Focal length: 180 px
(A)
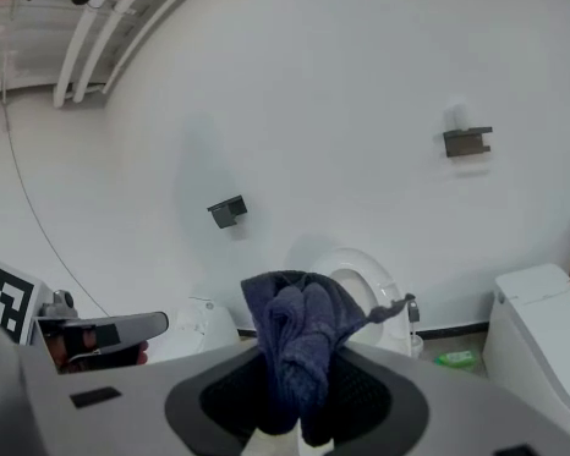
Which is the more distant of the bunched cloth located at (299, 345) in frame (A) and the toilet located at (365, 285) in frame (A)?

toilet

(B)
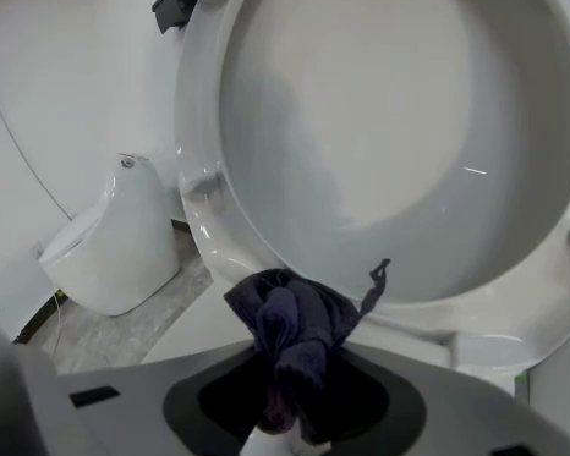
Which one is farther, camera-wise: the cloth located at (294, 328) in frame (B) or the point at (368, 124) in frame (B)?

point at (368, 124) in frame (B)

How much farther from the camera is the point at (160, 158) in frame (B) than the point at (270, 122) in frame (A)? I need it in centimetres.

13.0

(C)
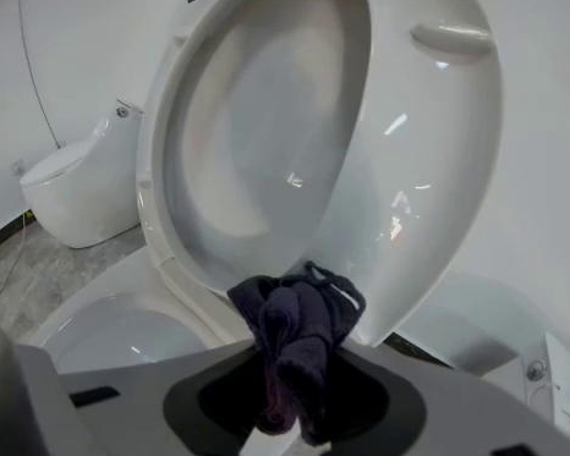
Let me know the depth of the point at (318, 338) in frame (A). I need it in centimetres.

7.5

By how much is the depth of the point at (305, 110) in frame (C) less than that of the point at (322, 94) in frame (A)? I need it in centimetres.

53.2

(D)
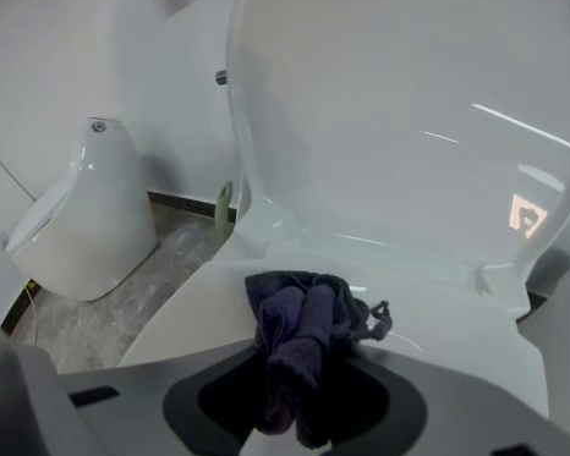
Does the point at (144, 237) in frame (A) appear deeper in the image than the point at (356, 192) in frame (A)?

Yes.

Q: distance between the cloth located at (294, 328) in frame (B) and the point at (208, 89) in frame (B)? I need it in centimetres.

21.8

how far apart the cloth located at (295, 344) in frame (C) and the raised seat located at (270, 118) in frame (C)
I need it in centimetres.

18.9

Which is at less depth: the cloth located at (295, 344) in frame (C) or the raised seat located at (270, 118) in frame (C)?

cloth

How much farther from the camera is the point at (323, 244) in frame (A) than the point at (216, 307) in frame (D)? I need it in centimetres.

77.3

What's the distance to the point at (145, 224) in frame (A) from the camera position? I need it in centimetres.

149.7

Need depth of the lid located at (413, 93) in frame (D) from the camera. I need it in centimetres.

11.3

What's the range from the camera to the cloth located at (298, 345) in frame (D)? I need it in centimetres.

7.0

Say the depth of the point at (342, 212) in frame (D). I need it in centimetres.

18.0

